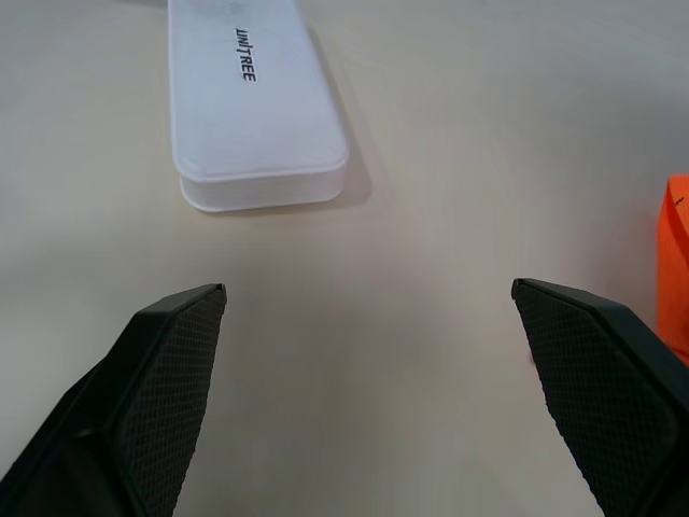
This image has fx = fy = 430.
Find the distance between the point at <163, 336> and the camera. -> 0.067 metres
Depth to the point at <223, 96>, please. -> 0.187 metres
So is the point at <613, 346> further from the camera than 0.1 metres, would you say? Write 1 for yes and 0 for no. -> 0
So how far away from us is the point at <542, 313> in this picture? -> 0.089 metres
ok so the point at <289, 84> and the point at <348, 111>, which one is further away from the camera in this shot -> the point at <348, 111>
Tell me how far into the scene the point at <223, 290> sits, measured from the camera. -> 0.099 metres
